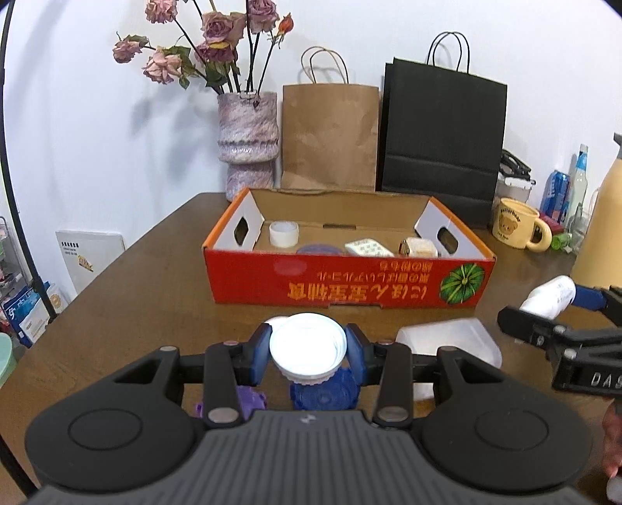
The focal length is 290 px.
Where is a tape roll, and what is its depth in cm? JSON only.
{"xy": [283, 234], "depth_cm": 42.0}
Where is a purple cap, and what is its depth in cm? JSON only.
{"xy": [250, 400], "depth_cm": 18.8}
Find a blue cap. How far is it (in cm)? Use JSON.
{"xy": [324, 392], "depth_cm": 20.2}
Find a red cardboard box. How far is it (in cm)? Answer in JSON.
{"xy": [349, 284], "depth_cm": 29.6}
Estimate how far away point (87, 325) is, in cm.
25.9
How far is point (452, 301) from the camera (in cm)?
31.1
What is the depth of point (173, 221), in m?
0.517
